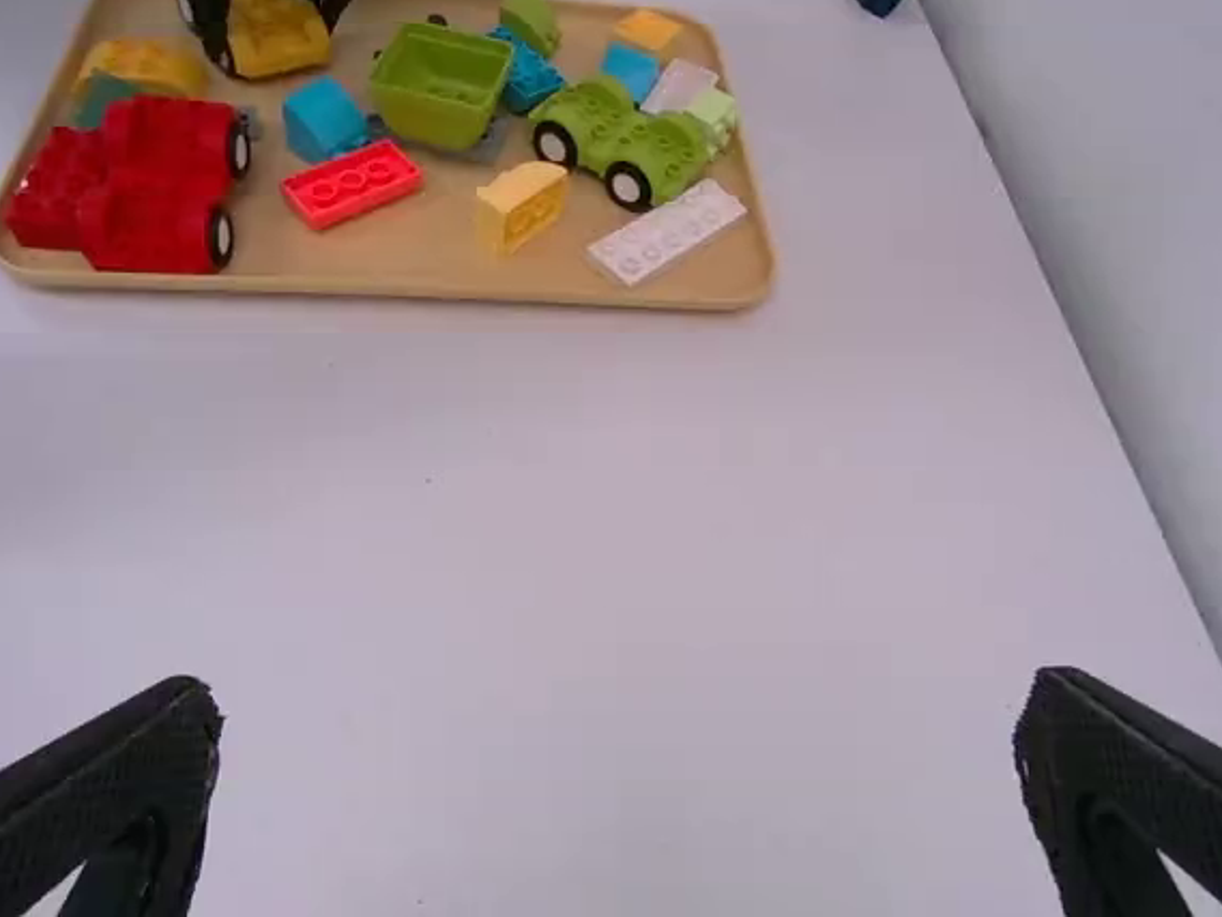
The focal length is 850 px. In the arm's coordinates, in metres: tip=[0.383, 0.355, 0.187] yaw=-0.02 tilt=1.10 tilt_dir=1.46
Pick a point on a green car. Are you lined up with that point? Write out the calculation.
Green car: at (623, 140)
Spot straight below the gripper: below the image
Gap right in the image ≈ 0.035 m
Gap up in the image ≈ 0.371 m
Image right, in the arm's axes = (cos(yaw), sin(yaw)) = (cos(-0.02), sin(-0.02)) = (1.000, -0.020)
Image up, in the arm's axes = (-sin(yaw), cos(yaw)) = (0.020, 1.000)
Move = gap right × image right + gap up × image up = 0.035 × (1.000, -0.020) + 0.371 × (0.020, 1.000) = (0.042, 0.370) m
Goal = tip + move = (0.383, 0.355) + (0.042, 0.370) = (0.425, 0.725) m
Distance to move = √(0.042² + 0.370²) = 0.372 m
Lined up (within 0.02 m)? 0.372 ≥ 0.02, so no
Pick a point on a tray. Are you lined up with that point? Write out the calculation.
Tray: at (394, 258)
Spot straight below the gripper: below the image
Gap right in the image ≈ -0.078 m
Gap up in the image ≈ 0.285 m
Image right, in the arm's axes = (cos(yaw), sin(yaw)) = (cos(-0.02), sin(-0.02)) = (1.000, -0.020)
Image up, in the arm's axes = (-sin(yaw), cos(yaw)) = (0.020, 1.000)
Move = gap right × image right + gap up × image up = -0.078 × (1.000, -0.020) + 0.285 × (0.020, 1.000) = (-0.072, 0.287) m
Goal = tip + move = (0.383, 0.355) + (-0.072, 0.287) = (0.311, 0.642) m
Distance to move = √((-0.072)² + 0.287²) = 0.296 m
Lined up (within 0.02 m)? 0.296 ≥ 0.02, so no
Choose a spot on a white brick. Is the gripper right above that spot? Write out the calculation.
White brick: at (666, 230)
Spot straight below the gripper: below the image
Gap right in the image ≈ 0.061 m
Gap up in the image ≈ 0.317 m
Image right, in the arm's axes = (cos(yaw), sin(yaw)) = (cos(-0.02), sin(-0.02)) = (1.000, -0.020)
Image up, in the arm's axes = (-sin(yaw), cos(yaw)) = (0.020, 1.000)
Move = gap right × image right + gap up × image up = 0.061 × (1.000, -0.020) + 0.317 × (0.020, 1.000) = (0.067, 0.316) m
Goal = tip + move = (0.383, 0.355) + (0.067, 0.316) = (0.450, 0.671) m
Distance to move = √(0.067² + 0.316²) = 0.323 m
Lined up (within 0.02 m)? 0.323 ≥ 0.02, so no
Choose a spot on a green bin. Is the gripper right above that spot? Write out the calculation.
Green bin: at (441, 84)
Spot straight below the gripper: below the image
Gap right in the image ≈ -0.068 m
Gap up in the image ≈ 0.399 m
Image right, in the arm's axes = (cos(yaw), sin(yaw)) = (cos(-0.02), sin(-0.02)) = (1.000, -0.020)
Image up, in the arm's axes = (-sin(yaw), cos(yaw)) = (0.020, 1.000)
Move = gap right × image right + gap up × image up = -0.068 × (1.000, -0.020) + 0.399 × (0.020, 1.000) = (-0.060, 0.400) m
Goal = tip + move = (0.383, 0.355) + (-0.060, 0.400) = (0.323, 0.755) m
Distance to move = √((-0.060)² + 0.400²) = 0.404 m
Lined up (within 0.02 m)? 0.404 ≥ 0.02, so no
